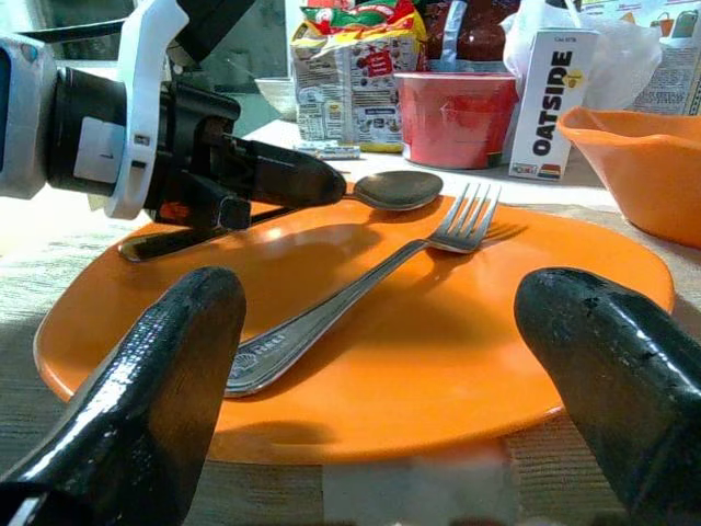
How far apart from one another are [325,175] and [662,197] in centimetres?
17.0

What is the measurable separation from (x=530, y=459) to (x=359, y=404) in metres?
0.044

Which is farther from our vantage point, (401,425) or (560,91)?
(560,91)

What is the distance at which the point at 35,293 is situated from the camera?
0.580 ft

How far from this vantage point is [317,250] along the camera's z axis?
8.36 inches

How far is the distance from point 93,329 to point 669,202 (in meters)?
0.259

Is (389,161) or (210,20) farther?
(389,161)

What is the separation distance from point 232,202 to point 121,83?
0.200 ft

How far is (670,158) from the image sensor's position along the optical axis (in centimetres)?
19.4

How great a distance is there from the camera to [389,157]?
0.472m

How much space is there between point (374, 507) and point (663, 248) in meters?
0.214

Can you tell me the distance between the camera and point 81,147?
0.161 metres

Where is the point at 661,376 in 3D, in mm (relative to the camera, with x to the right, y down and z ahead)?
(43, 16, 61)

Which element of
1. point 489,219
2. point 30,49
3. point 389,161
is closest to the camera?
point 30,49

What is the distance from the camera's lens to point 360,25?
1.716ft

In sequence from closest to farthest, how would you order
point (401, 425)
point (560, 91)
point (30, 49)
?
point (401, 425) → point (30, 49) → point (560, 91)

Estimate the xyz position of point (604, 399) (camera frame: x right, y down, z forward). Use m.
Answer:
(0.042, 0.023, 0.073)

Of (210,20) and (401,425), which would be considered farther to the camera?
(210,20)

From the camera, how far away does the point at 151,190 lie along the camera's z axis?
0.579ft

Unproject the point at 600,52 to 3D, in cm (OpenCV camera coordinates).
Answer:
(19.5, -16.1, 34.4)

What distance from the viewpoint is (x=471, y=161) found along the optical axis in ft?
1.324

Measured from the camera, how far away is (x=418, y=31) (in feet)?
1.524

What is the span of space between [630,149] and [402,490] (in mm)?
190
